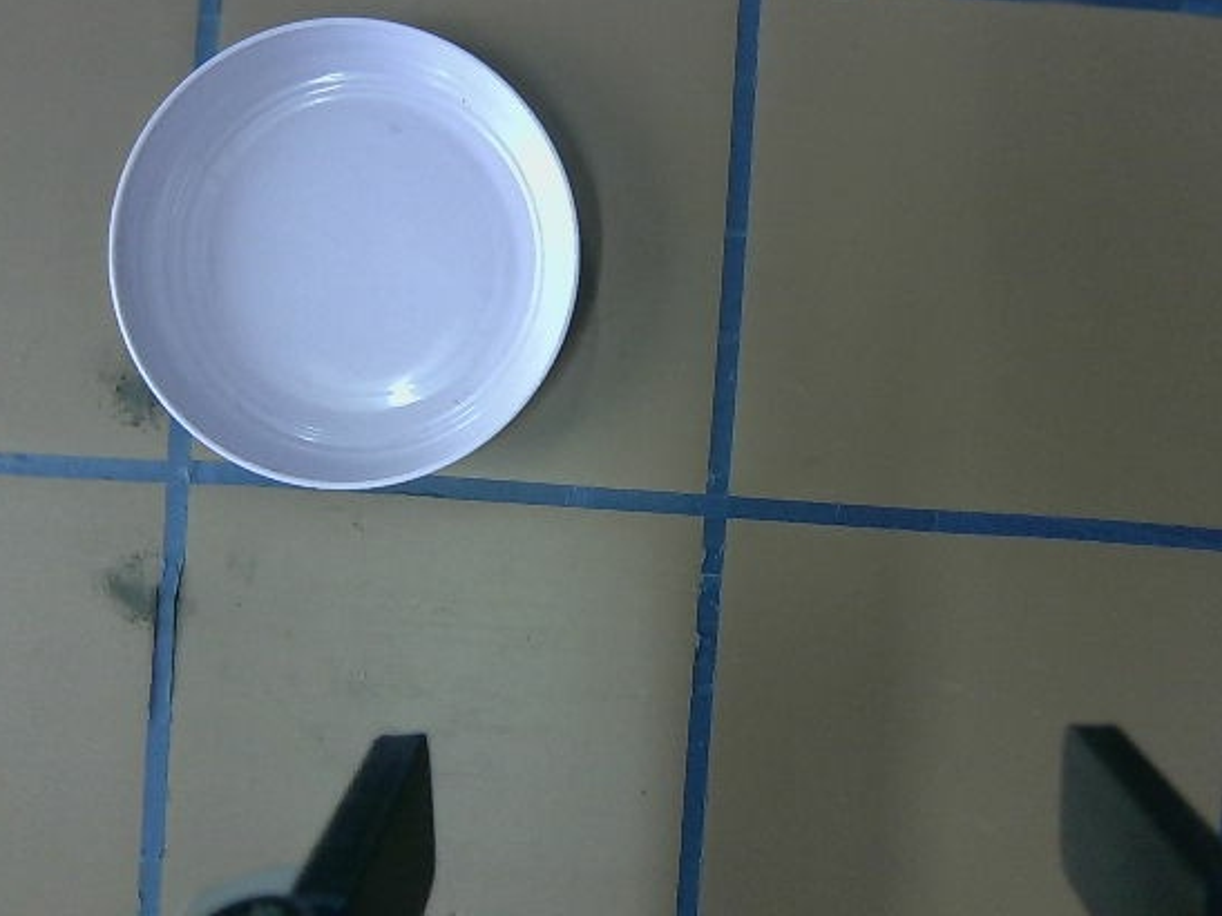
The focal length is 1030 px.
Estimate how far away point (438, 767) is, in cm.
45.8
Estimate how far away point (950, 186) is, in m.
0.457
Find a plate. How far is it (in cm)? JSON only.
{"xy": [347, 224], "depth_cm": 45.5}
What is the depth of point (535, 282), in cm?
44.9
